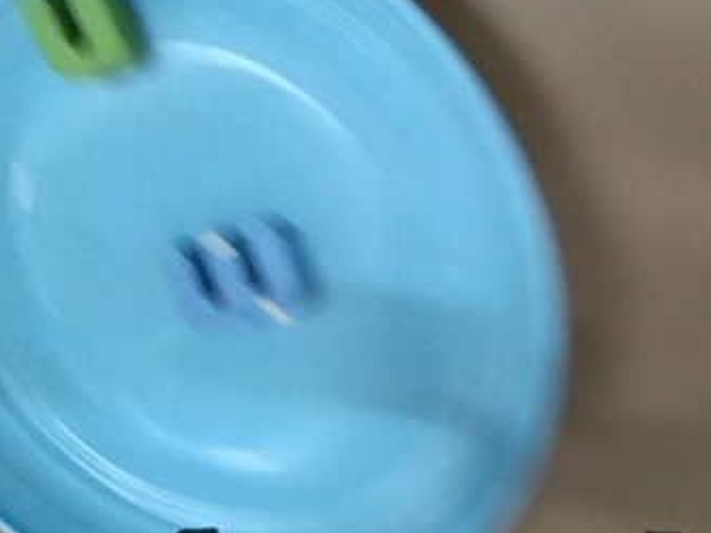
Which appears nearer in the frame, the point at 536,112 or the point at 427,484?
the point at 536,112

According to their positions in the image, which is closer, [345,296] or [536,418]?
[536,418]

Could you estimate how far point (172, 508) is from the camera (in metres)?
0.26

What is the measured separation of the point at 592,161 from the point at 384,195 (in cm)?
5.0

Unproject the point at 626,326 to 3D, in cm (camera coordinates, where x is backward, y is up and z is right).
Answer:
(-19.8, -1.5, 6.7)

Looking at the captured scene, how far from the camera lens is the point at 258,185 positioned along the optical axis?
0.21 meters

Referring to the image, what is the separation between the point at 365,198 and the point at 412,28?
48mm

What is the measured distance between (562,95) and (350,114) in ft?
0.16

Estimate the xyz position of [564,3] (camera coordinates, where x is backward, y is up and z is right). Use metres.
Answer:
(-0.178, 0.058, 0.046)

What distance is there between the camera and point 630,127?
18.2cm

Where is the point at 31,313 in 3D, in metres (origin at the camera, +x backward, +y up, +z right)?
(-0.255, -0.014, -0.092)

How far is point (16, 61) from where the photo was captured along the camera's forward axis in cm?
22.4

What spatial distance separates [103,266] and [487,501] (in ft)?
0.40

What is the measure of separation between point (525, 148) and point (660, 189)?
0.107 feet

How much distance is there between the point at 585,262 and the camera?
196 millimetres

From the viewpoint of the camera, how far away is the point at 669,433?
20.3 centimetres

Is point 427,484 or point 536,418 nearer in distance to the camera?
point 536,418

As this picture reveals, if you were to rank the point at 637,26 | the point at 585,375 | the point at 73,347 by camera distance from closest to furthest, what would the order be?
the point at 637,26, the point at 585,375, the point at 73,347

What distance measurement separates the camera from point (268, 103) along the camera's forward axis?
20.5 centimetres

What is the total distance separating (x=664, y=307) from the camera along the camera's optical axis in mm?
193

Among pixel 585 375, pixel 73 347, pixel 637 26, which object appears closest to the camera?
pixel 637 26

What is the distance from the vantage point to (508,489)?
0.20 metres

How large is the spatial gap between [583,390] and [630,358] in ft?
0.05
